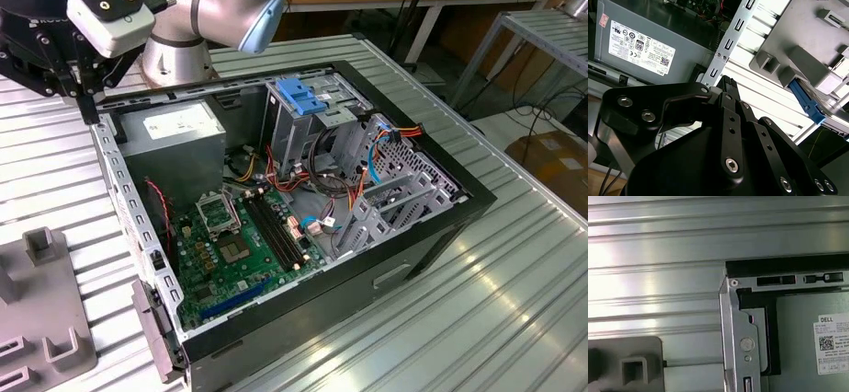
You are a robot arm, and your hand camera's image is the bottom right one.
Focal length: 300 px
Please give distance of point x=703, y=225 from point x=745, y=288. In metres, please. 0.197
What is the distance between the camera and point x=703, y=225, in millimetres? 384
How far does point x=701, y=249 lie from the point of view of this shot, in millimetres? 382
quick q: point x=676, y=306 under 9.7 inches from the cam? No
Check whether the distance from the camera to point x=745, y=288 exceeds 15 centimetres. Yes
